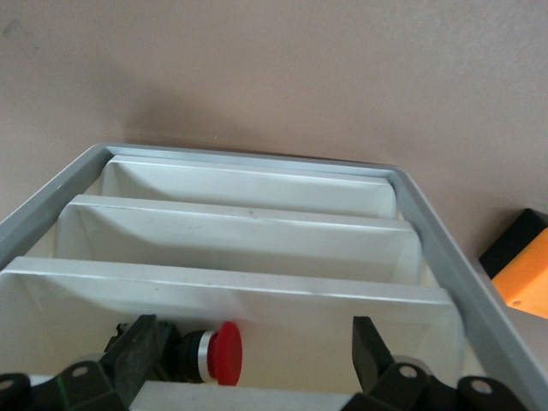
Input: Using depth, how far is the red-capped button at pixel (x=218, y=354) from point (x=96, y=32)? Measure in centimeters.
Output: Best guess: 25.9 centimeters.
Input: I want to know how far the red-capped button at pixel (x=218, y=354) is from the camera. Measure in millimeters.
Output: Around 187 millimeters.
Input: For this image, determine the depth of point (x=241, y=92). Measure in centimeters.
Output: Around 28.0 centimeters.
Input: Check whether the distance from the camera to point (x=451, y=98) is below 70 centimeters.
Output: yes
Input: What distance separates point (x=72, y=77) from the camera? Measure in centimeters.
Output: Maybe 28.1 centimeters.
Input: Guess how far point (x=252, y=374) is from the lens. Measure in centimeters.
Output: 22.5 centimeters or so.
